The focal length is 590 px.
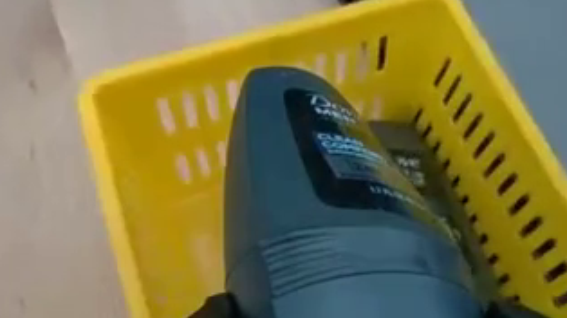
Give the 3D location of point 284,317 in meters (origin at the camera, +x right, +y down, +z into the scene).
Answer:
(0.000, 0.024, 0.088)

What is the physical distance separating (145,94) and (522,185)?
101 millimetres

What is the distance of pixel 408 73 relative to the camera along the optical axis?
7.13 inches

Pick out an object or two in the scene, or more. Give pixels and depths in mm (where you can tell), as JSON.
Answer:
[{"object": "dark grey mini bottle", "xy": [343, 280], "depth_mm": 89}, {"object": "yellow tray", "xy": [139, 190]}]

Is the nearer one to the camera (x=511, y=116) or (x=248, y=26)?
(x=511, y=116)

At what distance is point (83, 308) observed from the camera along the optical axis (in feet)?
0.605

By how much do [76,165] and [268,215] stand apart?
0.423ft

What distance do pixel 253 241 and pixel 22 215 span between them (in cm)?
13.0

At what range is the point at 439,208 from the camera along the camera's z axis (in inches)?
6.89

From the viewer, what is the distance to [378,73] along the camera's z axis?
0.179 meters

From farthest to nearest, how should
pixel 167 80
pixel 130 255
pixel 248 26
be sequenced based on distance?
pixel 248 26
pixel 167 80
pixel 130 255

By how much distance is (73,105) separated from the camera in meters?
0.222

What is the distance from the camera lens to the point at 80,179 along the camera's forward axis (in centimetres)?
20.7

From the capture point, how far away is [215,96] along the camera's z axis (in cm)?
16.7

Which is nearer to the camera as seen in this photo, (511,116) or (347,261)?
(347,261)

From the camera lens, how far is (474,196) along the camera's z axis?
0.167 metres

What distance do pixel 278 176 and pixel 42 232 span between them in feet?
0.399

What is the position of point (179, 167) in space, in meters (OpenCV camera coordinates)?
(-0.031, 0.003, 0.180)
